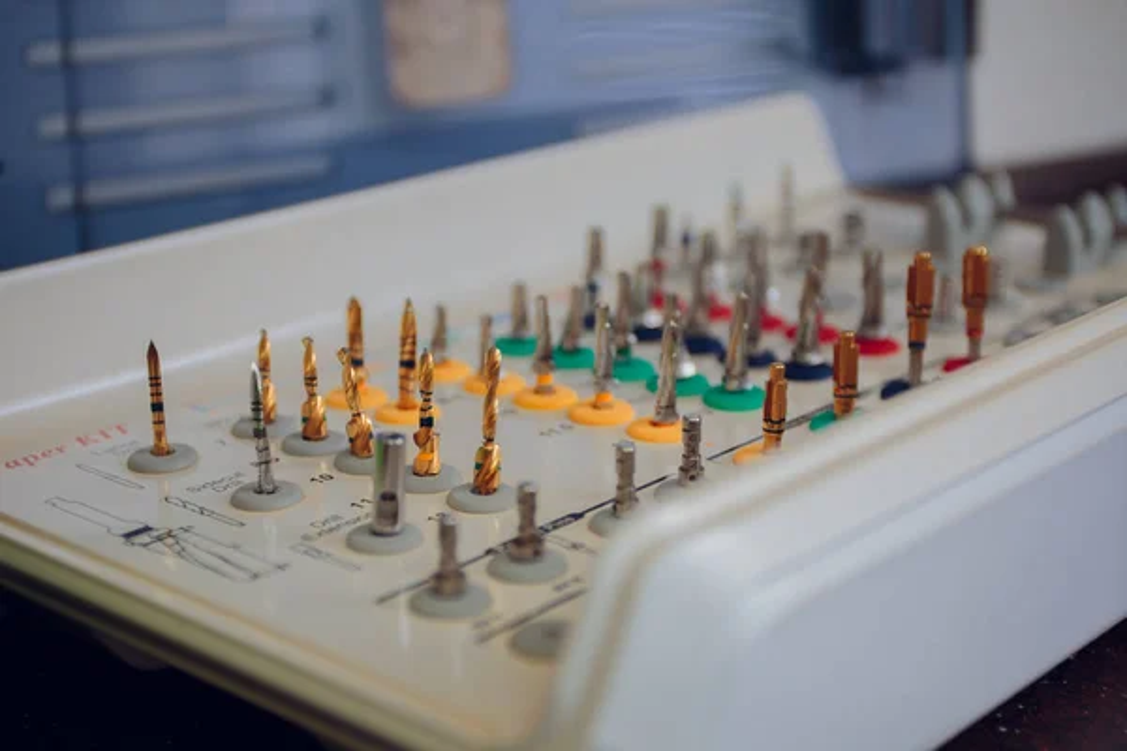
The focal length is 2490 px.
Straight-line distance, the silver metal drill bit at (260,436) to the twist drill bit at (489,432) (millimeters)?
31 mm

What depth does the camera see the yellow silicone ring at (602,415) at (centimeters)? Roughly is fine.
37 cm

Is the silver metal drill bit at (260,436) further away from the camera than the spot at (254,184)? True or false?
false

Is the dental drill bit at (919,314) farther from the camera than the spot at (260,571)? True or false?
true

